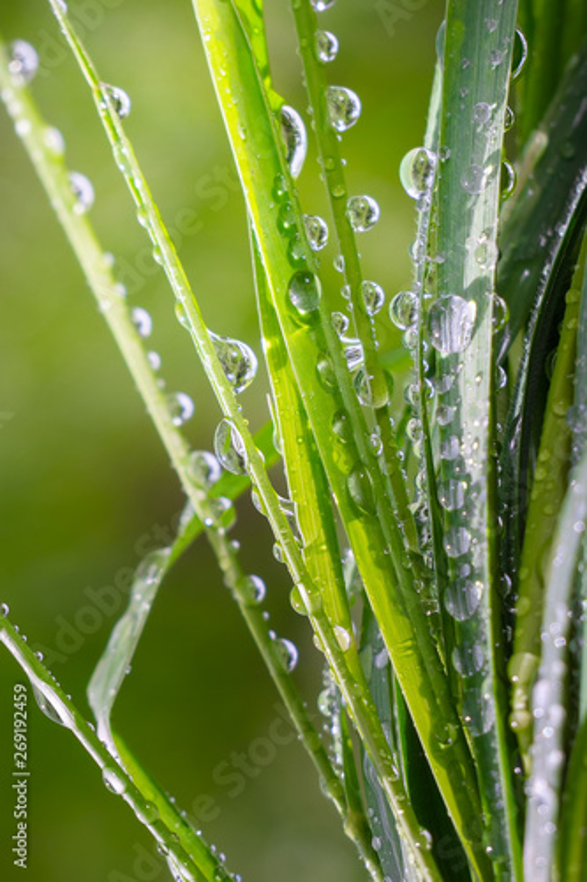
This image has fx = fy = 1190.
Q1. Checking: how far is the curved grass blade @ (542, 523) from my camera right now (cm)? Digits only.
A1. 6.7

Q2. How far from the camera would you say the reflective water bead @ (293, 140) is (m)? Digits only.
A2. 0.073

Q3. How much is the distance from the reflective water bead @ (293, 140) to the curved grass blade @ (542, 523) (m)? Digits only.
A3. 0.028

